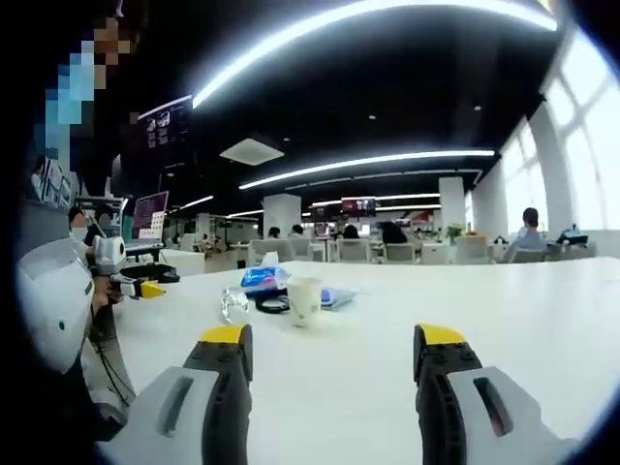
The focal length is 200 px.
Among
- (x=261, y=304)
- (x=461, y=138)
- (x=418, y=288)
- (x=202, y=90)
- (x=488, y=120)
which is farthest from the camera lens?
(x=461, y=138)

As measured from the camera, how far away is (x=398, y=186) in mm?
4840

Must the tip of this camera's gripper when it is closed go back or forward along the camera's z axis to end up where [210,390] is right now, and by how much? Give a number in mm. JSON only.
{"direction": "back", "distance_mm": 79}

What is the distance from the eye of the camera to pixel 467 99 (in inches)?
76.80

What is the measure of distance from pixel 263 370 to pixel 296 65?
8.503ft

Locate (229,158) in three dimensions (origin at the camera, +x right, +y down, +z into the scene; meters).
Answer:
(-2.240, -1.714, 3.920)

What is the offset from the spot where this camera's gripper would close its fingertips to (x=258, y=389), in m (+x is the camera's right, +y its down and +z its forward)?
(-0.090, 0.111, 0.039)

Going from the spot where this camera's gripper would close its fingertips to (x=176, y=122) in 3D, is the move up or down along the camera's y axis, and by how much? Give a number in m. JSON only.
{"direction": "up", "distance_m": 0.589}

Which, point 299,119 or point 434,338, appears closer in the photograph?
point 434,338

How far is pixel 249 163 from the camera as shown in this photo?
426.4cm

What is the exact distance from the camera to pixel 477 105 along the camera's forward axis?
2000 millimetres

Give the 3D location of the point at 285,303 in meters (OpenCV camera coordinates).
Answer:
(-0.113, 0.169, 0.486)

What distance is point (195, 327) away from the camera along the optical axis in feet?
0.964

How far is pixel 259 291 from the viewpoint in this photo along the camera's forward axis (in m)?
0.508

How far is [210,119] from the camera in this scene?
2.510 metres

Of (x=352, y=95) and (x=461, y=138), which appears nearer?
(x=352, y=95)

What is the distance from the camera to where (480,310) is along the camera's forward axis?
0.334m

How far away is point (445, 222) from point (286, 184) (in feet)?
13.751

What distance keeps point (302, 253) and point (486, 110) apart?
3914 mm

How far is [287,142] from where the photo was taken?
3665mm

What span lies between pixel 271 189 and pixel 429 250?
154.48 inches

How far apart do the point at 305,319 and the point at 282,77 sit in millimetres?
2644

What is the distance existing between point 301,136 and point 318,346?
12.374 feet

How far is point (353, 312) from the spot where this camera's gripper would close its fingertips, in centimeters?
31.9

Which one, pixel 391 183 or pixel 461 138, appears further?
pixel 391 183

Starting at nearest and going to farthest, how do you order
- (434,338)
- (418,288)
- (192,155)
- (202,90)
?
(434,338) < (418,288) < (192,155) < (202,90)

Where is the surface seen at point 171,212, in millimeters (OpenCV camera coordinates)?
(-4569, -673, 4606)
